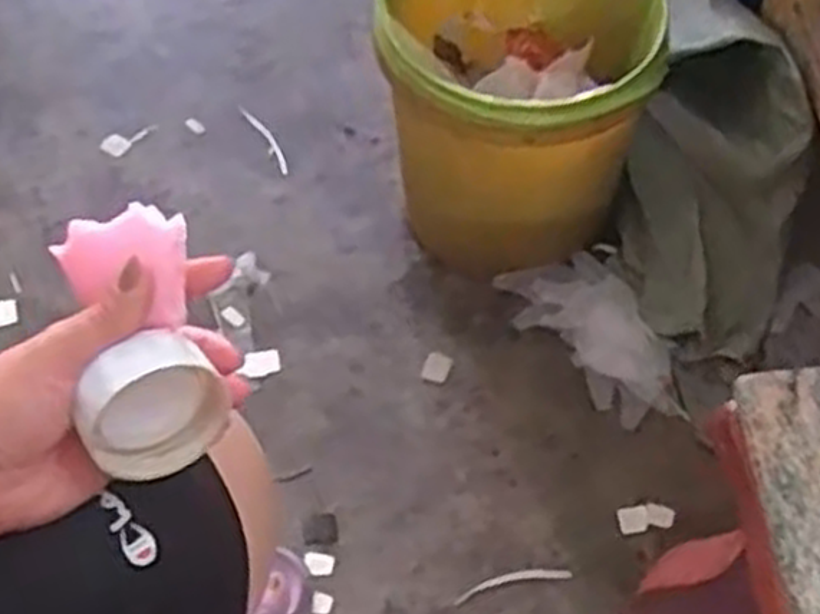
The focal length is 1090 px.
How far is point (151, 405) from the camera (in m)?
0.465
